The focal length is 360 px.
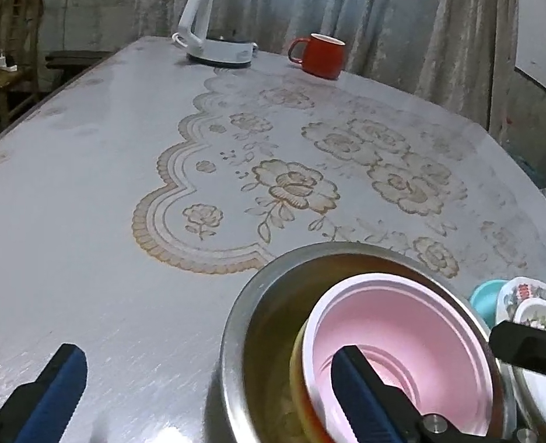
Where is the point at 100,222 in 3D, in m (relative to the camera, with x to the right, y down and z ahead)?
(-0.132, -0.001, 0.255)

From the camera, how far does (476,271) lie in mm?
337

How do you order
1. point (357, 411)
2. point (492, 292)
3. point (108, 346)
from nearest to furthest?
point (357, 411)
point (108, 346)
point (492, 292)

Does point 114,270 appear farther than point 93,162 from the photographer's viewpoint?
No

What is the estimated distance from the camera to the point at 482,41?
4.880ft

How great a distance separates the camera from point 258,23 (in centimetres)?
167.8

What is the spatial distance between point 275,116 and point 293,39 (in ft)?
4.85

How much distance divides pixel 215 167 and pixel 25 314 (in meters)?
0.23

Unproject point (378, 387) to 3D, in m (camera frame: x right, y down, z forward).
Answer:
(0.031, 0.045, 0.089)

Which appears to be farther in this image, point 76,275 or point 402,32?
point 402,32

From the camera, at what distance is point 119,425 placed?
14.8 cm

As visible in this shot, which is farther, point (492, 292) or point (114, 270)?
point (492, 292)

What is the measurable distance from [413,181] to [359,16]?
1594mm

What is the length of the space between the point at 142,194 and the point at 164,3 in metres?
1.77

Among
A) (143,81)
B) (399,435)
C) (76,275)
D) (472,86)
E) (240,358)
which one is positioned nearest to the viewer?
(399,435)

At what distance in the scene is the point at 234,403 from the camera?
0.13 m

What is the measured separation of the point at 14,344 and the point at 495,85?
6.909 ft

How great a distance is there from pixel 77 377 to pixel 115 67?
0.59 meters

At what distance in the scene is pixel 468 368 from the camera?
17.1cm

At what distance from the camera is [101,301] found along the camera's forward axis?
0.20 m

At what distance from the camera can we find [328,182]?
38.6 cm

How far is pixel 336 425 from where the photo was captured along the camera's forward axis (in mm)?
126

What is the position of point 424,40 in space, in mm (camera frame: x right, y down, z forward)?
(873, -993, 1677)
